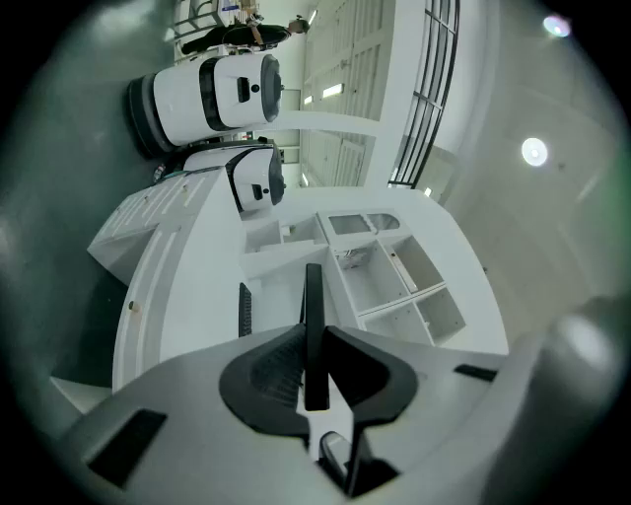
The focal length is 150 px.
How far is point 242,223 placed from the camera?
89.6 centimetres

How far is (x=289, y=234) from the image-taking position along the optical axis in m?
0.96

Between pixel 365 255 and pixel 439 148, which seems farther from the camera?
pixel 439 148

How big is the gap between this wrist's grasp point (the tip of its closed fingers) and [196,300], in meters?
0.40

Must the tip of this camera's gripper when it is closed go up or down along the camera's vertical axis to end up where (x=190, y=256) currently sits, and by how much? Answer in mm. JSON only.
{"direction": "up", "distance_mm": 41}

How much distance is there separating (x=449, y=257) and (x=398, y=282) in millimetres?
1177

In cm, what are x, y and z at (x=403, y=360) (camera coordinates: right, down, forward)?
(4.2, 5.1, 5.5)

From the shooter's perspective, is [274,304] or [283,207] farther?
[283,207]

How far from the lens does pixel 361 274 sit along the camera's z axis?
39.56 inches

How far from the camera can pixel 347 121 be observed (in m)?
1.49

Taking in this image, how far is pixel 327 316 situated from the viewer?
2.744ft

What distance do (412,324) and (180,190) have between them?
4.086ft

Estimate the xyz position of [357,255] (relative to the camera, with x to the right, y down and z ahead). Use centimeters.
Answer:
(26.7, 2.4, 92.2)

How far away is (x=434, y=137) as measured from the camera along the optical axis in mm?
1949

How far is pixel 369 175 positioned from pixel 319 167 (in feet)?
8.51

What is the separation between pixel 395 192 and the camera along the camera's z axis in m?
2.26

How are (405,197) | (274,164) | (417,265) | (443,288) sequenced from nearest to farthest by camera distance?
1. (443,288)
2. (417,265)
3. (274,164)
4. (405,197)

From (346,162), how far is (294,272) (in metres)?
2.82

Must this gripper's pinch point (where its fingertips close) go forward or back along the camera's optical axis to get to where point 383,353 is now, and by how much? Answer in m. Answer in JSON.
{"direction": "back", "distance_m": 0.046}

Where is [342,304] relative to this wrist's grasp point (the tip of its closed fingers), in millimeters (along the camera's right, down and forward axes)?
(132, 212, 618)

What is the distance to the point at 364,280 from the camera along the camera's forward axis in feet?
3.20

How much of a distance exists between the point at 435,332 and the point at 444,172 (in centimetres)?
388.6

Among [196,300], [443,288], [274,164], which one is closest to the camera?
[196,300]

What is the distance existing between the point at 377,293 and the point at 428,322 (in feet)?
1.34

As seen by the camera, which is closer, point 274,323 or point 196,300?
point 196,300

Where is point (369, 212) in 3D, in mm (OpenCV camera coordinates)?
(404, -297, 1057)

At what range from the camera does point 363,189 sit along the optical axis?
2.18 m
